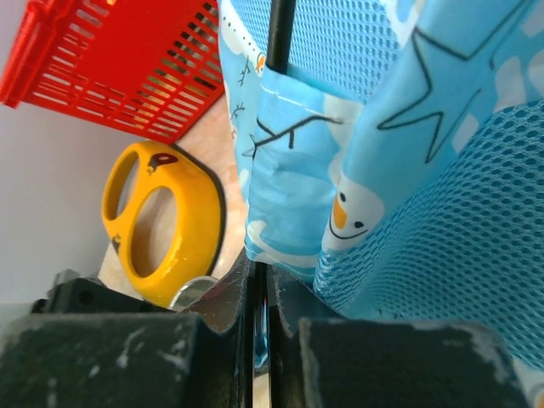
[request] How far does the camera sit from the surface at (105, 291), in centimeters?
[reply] roughly 17.7 cm
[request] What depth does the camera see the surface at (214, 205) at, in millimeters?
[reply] roughly 428 mm
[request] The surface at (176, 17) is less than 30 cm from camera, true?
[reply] no
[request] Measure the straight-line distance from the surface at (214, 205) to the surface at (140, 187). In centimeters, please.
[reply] roughly 15.7 cm
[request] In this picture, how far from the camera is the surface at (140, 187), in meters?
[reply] roughly 0.513 m
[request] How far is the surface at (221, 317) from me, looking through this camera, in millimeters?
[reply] roughly 73 mm
